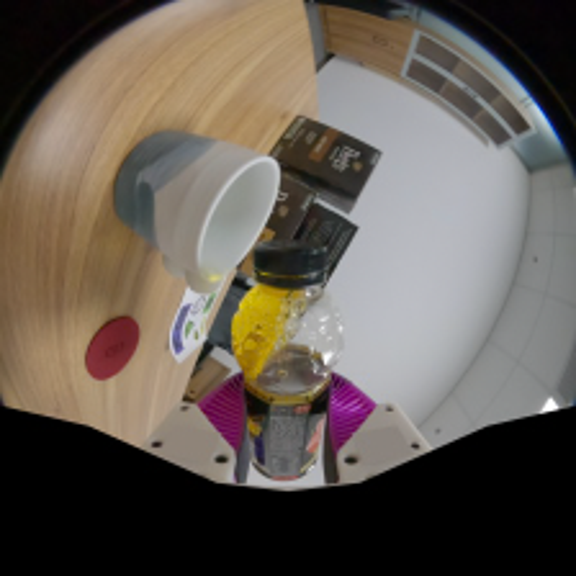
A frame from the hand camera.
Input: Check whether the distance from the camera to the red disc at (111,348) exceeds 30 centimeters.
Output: no
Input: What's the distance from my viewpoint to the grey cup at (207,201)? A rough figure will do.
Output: 9 centimeters
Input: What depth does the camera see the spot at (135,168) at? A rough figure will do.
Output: 10 centimeters
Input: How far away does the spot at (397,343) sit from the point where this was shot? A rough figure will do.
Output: 153 centimeters
